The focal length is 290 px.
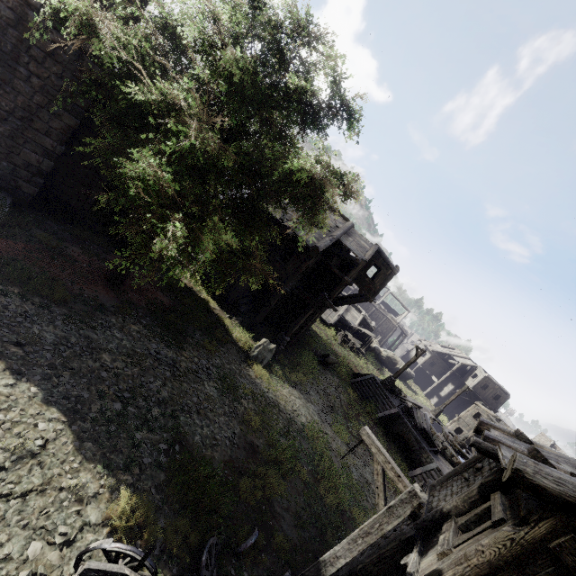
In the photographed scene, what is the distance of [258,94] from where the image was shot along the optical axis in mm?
7988

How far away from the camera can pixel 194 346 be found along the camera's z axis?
12.5 m

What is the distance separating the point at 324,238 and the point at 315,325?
15.7 metres

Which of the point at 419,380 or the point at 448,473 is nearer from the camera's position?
the point at 448,473

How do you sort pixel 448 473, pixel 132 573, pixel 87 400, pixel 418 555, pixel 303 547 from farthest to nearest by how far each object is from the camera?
1. pixel 448 473
2. pixel 303 547
3. pixel 87 400
4. pixel 418 555
5. pixel 132 573

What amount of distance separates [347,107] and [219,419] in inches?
405

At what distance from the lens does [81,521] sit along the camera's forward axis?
509 centimetres

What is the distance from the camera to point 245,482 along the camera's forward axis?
8.24 m

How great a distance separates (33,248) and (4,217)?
130 centimetres

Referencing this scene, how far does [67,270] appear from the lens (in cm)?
1059

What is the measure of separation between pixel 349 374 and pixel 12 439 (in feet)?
80.6

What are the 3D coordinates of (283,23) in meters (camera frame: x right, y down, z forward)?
(-0.13, -7.01, 7.64)

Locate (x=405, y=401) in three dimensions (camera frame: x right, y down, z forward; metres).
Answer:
(10.72, 10.39, 26.28)

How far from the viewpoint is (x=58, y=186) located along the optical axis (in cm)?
1308

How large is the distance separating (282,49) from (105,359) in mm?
10157

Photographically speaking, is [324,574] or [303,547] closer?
[324,574]

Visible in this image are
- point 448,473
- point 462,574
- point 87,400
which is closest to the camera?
point 462,574

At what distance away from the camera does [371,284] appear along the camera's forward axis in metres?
21.2

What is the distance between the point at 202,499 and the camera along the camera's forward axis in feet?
22.9

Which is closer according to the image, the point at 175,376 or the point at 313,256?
the point at 175,376

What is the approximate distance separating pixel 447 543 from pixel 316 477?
6.38 m

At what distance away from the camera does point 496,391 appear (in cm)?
4100

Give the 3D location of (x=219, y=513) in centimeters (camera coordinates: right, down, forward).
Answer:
(-159, 520, 664)
